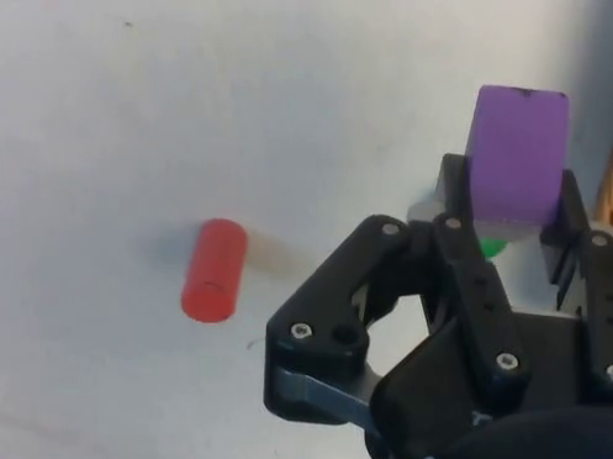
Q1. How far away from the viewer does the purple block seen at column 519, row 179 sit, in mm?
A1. That's 223 millimetres.

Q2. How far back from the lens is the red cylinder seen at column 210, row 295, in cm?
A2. 39.9 centimetres.

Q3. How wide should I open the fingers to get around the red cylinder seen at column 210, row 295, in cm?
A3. Looks like 2.7 centimetres.

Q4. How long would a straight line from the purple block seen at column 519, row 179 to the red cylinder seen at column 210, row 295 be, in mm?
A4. roughly 225 millimetres

